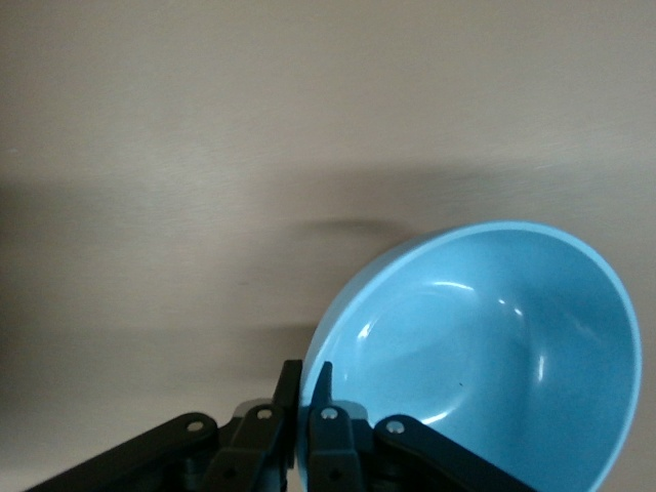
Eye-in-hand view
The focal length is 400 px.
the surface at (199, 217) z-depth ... 18.8 centimeters.
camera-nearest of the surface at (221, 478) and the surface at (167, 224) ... The surface at (221, 478).
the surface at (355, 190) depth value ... 18.9 centimeters.
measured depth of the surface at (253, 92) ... 18.0 centimeters.
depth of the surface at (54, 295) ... 19.1 centimeters.
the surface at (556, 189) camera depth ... 19.3 centimeters.
